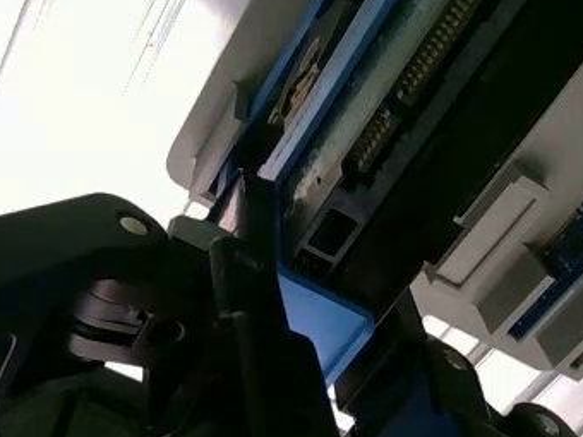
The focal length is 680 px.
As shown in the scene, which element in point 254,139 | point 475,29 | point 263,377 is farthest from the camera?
point 254,139

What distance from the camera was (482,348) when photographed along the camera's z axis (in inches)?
12.79

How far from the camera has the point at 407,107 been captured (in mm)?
125

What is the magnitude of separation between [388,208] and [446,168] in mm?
13

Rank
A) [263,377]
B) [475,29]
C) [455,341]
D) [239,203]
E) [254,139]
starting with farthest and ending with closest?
[455,341] → [254,139] → [239,203] → [475,29] → [263,377]

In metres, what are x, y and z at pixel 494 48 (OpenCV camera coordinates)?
(0.033, -0.028, 0.116)

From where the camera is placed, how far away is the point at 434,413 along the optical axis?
110 millimetres

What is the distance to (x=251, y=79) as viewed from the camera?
253 millimetres

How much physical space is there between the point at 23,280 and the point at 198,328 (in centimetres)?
3.6

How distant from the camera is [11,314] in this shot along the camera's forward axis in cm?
8.7

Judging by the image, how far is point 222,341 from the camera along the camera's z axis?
9.4 centimetres

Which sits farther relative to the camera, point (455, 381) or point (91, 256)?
point (455, 381)

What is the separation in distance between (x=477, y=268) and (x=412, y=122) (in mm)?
173

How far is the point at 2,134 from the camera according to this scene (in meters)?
0.267

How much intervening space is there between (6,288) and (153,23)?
0.185 metres

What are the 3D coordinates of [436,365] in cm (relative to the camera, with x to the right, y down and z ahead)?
(2.6, 2.7, 12.2)

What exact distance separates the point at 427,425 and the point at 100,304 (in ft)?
0.186

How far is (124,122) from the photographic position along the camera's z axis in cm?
26.7

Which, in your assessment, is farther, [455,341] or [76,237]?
[455,341]

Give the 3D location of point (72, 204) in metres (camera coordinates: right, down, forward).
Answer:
(-0.035, -0.002, 0.107)

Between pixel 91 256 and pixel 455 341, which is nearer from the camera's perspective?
pixel 91 256

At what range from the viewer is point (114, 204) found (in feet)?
0.371
